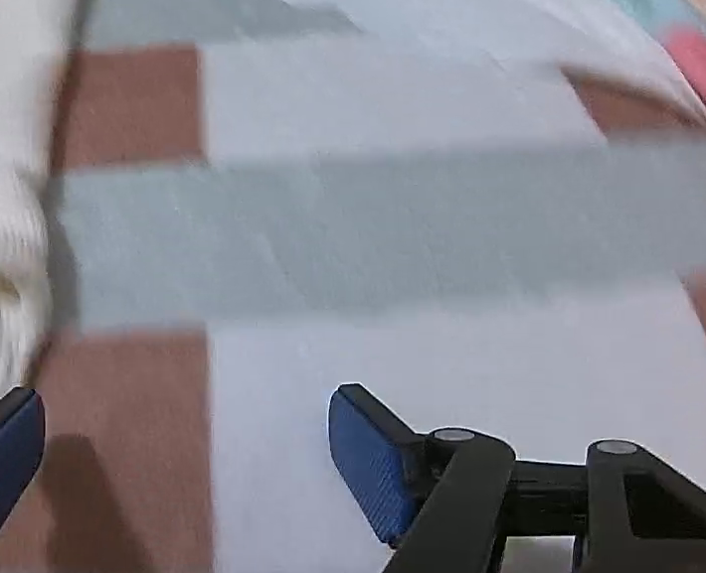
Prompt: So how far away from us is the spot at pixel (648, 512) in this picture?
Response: approximately 8.7 centimeters

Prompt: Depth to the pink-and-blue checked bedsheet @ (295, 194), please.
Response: approximately 21.5 centimeters

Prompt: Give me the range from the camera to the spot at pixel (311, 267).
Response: approximately 19.8 centimeters

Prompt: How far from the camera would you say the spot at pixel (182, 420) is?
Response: approximately 16.5 centimeters

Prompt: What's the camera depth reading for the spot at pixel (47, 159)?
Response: approximately 21.4 centimeters

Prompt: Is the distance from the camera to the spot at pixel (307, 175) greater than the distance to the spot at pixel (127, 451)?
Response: yes

